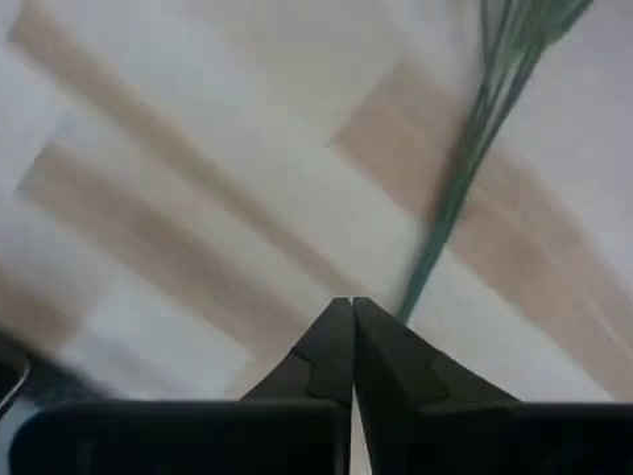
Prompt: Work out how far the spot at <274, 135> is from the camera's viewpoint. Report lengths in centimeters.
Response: approximately 14.4 centimeters

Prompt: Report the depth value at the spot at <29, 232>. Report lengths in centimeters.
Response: approximately 15.0 centimeters

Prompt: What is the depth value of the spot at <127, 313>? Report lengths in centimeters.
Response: approximately 16.3 centimeters

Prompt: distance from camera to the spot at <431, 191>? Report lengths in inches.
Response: approximately 6.1 inches

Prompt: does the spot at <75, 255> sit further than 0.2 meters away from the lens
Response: no

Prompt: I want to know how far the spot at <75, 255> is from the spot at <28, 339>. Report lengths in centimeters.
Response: approximately 4.3 centimeters

